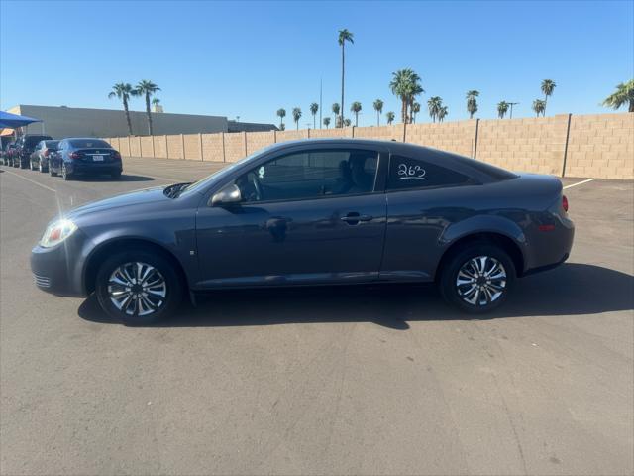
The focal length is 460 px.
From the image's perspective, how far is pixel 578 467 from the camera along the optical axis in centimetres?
244

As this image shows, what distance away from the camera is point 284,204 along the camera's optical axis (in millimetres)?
4102

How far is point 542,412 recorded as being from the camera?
2.94 metres

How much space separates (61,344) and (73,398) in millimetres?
960

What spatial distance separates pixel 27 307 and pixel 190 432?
2.98 meters

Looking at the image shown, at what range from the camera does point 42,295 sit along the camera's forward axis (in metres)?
5.03

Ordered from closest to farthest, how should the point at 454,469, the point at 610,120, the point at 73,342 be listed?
the point at 454,469 < the point at 73,342 < the point at 610,120

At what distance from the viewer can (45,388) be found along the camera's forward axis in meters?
3.19

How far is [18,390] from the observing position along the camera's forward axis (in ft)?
10.4

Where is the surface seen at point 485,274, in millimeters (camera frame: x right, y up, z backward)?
(1621, -347, -4379)

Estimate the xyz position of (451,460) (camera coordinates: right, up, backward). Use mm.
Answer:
(731, -1212, -2486)

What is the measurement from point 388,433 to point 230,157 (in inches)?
1415

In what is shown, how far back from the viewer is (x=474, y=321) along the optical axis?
4340 mm

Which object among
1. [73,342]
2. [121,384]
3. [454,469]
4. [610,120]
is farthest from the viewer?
[610,120]

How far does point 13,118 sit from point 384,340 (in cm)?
3912

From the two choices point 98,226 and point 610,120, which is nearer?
point 98,226

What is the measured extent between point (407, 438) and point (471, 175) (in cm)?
264

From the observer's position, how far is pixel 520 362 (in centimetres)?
356

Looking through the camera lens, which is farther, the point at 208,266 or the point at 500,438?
the point at 208,266

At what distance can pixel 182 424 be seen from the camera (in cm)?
279

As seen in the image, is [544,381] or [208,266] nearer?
[544,381]

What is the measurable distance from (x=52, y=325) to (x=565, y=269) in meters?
5.94

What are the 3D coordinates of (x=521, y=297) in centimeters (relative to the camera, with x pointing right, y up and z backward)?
(221, -65, -494)
